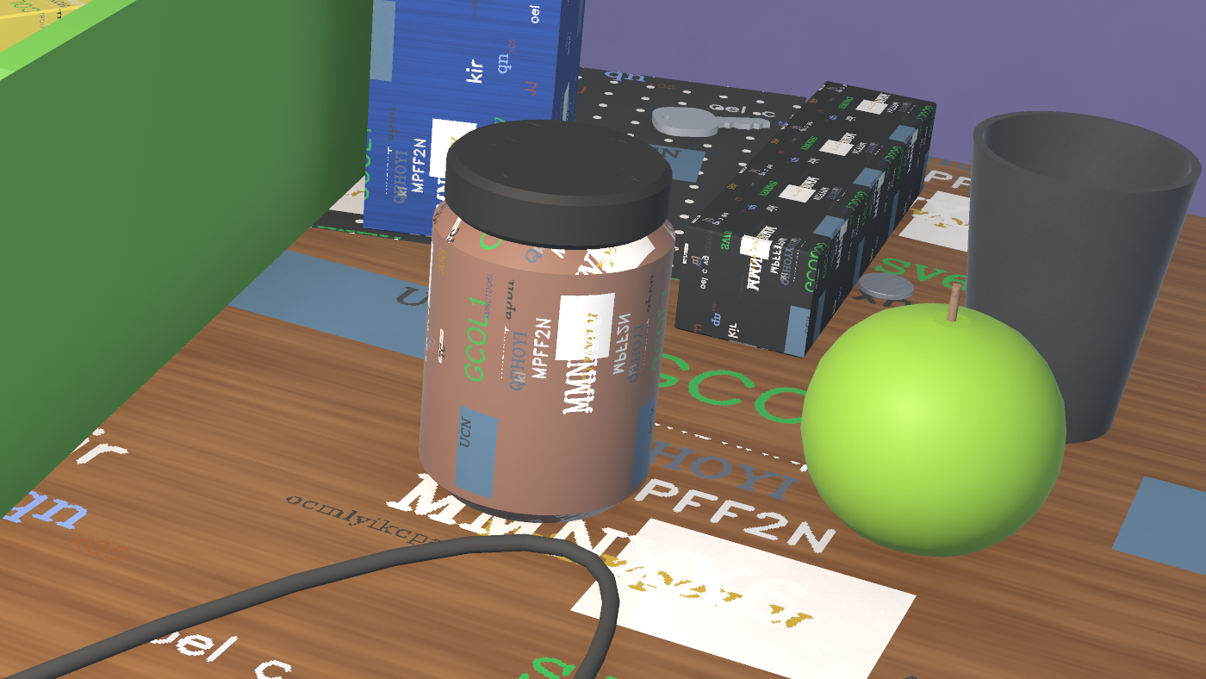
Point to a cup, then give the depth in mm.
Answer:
(1075, 244), 643 mm

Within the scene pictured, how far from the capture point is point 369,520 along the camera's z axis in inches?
23.63

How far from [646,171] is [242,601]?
6.03 inches

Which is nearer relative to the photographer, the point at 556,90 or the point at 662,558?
the point at 662,558

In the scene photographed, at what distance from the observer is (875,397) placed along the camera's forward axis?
0.578 meters

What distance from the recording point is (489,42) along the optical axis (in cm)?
74.8

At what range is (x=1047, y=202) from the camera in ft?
2.097

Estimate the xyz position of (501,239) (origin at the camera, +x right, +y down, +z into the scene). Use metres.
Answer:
(-0.026, -0.026, 0.573)

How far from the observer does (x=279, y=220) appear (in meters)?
0.748

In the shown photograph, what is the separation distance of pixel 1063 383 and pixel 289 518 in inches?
9.33

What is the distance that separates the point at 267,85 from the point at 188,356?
0.095 metres

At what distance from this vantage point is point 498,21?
0.745 metres

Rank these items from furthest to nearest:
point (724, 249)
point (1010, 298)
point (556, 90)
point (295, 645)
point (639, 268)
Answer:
point (556, 90)
point (724, 249)
point (1010, 298)
point (639, 268)
point (295, 645)

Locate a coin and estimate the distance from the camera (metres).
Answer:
[885, 286], 0.773 metres

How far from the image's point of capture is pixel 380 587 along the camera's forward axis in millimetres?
570

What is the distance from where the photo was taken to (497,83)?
75.4cm

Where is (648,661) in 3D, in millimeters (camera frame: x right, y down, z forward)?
(11, 80, 550)

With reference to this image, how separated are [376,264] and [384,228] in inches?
1.12

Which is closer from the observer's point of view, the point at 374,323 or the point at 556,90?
the point at 374,323
